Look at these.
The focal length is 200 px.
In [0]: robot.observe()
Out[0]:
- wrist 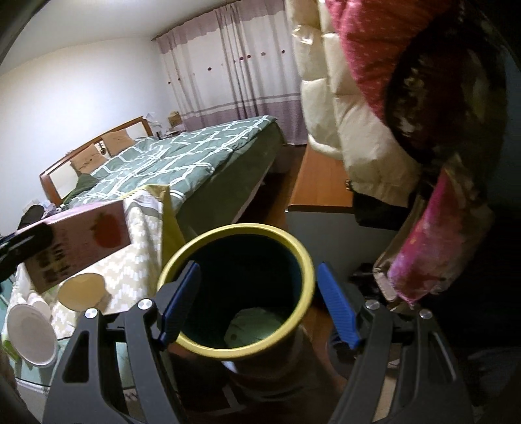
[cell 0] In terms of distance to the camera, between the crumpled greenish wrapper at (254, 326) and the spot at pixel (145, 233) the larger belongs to the crumpled greenish wrapper at (254, 326).
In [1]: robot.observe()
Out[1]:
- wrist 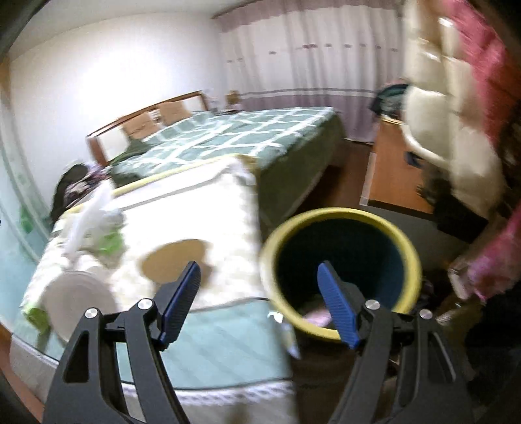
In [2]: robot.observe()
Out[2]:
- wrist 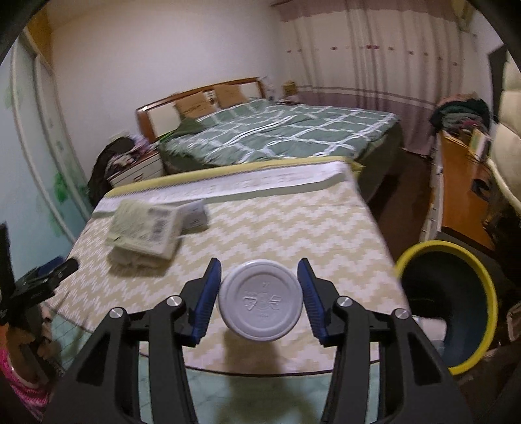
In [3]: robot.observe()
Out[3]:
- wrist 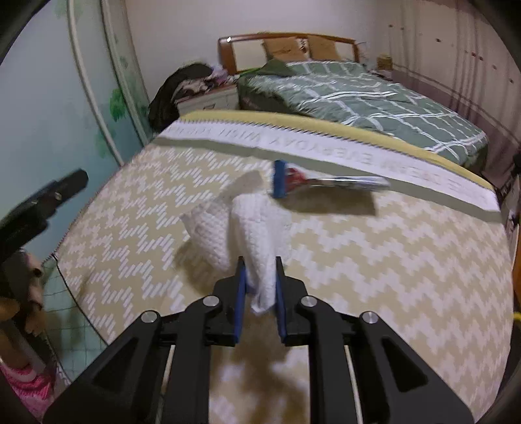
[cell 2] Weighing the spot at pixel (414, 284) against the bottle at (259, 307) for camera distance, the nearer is the bottle at (259, 307).
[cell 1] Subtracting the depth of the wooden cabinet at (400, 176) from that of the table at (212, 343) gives -471 mm.
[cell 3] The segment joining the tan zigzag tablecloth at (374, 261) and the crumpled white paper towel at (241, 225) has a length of 125 mm.
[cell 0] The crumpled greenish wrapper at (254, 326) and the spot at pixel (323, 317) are 508 mm apart.
